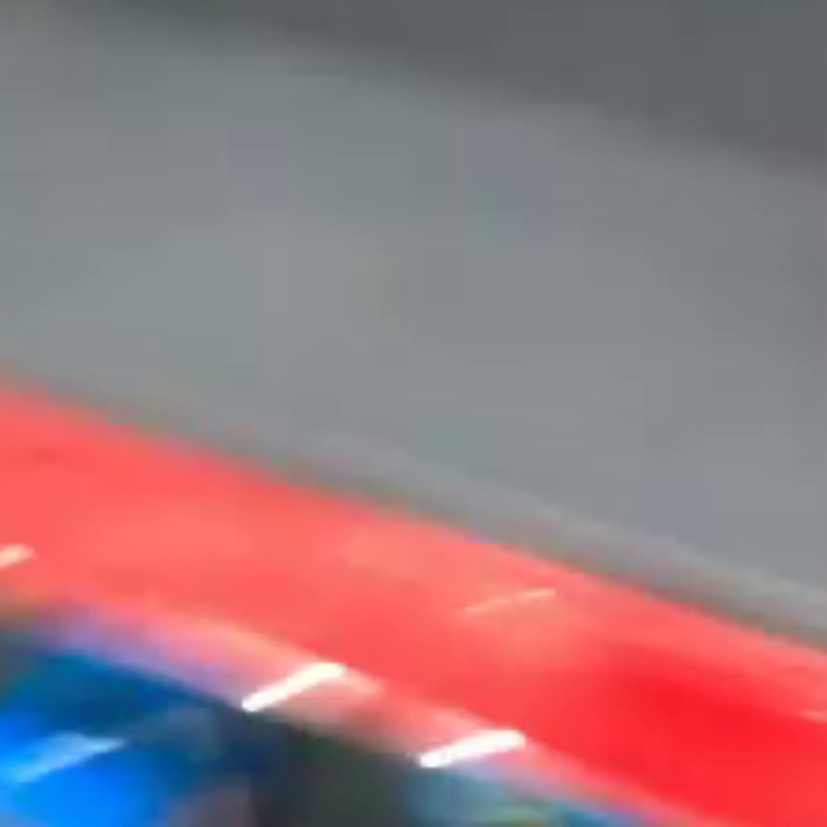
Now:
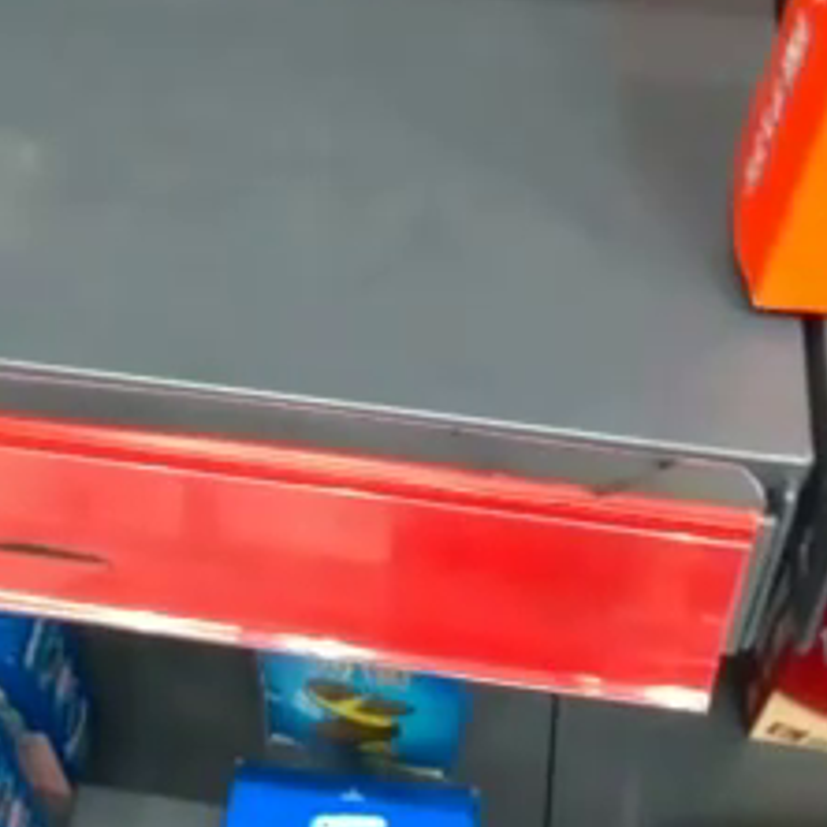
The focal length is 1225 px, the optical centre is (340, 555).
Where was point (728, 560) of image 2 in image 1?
out of view
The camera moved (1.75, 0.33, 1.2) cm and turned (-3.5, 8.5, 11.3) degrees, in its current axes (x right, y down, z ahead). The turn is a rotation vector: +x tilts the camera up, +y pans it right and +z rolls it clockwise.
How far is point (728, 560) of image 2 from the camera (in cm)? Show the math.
In image 1: out of view, so can't triangulate
Estimated depth ≈ 21.4 cm
